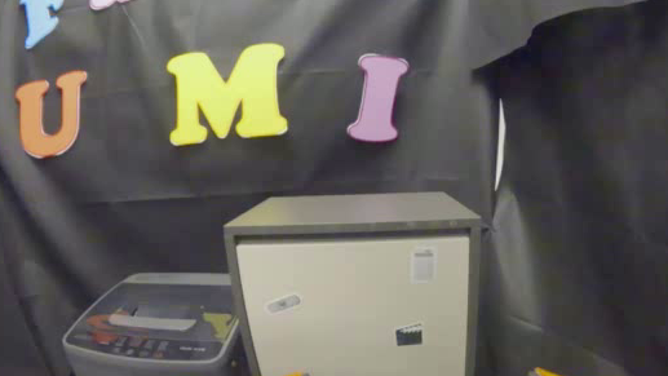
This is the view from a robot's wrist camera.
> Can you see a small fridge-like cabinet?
Yes.
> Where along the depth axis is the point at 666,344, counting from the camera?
49.8 centimetres.
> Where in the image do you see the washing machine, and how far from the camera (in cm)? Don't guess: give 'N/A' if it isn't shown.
158,348, 67.1 centimetres
